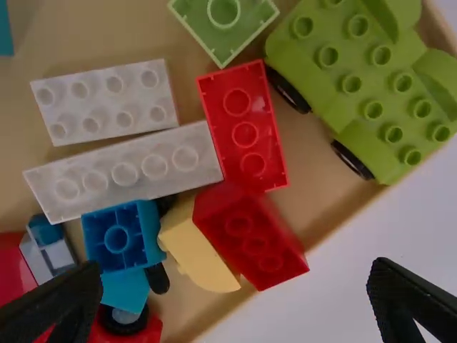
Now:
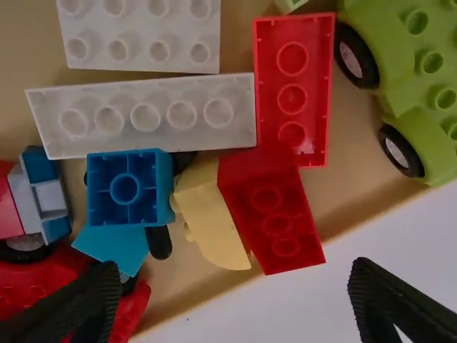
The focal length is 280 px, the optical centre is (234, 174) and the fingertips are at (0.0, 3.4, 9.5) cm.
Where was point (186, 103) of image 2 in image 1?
[156, 156]
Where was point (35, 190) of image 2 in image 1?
[45, 252]
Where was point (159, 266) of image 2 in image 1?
[166, 300]
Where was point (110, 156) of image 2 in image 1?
[100, 214]
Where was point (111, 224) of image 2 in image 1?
[110, 271]
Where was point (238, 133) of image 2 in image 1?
[206, 172]
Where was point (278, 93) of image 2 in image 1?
[231, 132]
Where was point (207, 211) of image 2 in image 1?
[190, 245]
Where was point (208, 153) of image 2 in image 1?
[186, 193]
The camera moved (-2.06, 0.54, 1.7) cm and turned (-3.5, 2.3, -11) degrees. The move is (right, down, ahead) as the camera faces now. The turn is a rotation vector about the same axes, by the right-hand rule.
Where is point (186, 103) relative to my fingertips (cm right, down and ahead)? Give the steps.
Match in image 1: (156, 156)
Lens distortion: small
With the camera's turn undone = (156, 156) rotated by (3.5, -2.3, 11) degrees = (150, 123)
Shift in x = 150 − 186 = -36 px
Pixels from centre = 150 − 234 = -84 px
Depth = (focal length × move right − pixels from centre × move ahead) / shift = (280 × (-2.06) − (-84) × 1.7) / (-36) = (-576.8 − (-142.8)) / (-36) = -434 / (-36) = 12.1 cm
Right of the camera = (x − centre x) × depth / focal length = (186 − 234) × 12.1 / 280 = -2.1 cm
Down from the camera = (y − centre y) × depth / focal length = (103 − 174) × 12.1 / 280 = -3.1 cm
From the fingertips = (right, down, depth) − fingertips = (-2.1, -3.1, 12.1) − (0.0, 3.4, 9.5) = (-2.1, -6.5, 2.6) cm
Is that point where the fingertips would close? no
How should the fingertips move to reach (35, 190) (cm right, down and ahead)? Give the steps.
Match in image 1: (45, 252)
Lens distortion: small
With the camera's turn undone = (45, 252) rotated by (3.5, -2.3, 11) degrees = (20, 197)
Shift in x = 20 − 35 = -15 px
Pixels from centre = 20 − 234 = -214 px
Depth = (focal length × move right − pixels from centre × move ahead) / shift = (280 × (-2.06) − (-214) × 1.7) / (-15) = (-576.8 − (-363.8)) / (-15) = -213 / (-15) = 14.2 cm
Right of the camera ≈ -10.3 cm
Down from the camera ≈ 0.8 cm
From the fingertips = (right, down, depth) − fingertips = (-10.3, 0.8, 14.2) − (0.0, 3.4, 9.5) = (-10.3, -2.6, 4.7) cm
Is that point where the fingertips would close? no
